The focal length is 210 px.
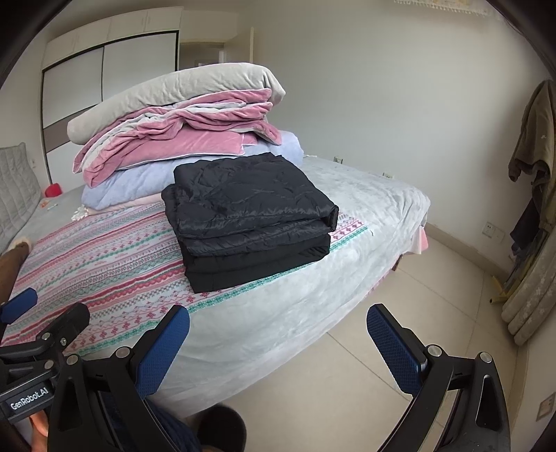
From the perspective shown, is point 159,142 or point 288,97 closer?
point 159,142

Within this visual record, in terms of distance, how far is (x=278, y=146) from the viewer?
74.8cm

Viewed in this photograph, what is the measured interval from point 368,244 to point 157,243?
592 mm

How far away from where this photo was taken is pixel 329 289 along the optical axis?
51.8 centimetres

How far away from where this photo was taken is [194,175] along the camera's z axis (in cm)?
43.3

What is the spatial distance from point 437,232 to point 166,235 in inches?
75.76

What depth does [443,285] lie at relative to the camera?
40.83 inches

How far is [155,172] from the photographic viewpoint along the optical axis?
0.691 meters

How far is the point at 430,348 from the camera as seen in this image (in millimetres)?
71

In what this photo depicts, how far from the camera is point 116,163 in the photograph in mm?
615

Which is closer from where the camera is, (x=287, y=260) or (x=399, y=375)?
(x=399, y=375)

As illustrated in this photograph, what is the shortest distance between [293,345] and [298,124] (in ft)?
7.479

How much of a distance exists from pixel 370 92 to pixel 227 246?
191.2 cm

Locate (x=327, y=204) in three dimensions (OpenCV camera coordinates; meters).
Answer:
(0.096, -0.071, 0.391)

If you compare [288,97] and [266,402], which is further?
[288,97]

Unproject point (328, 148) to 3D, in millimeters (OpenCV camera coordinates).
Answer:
(533, -949, 1995)

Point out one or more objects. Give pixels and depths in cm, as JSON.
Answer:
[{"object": "black garment", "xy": [250, 216], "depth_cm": 33.3}]

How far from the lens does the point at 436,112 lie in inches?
42.28
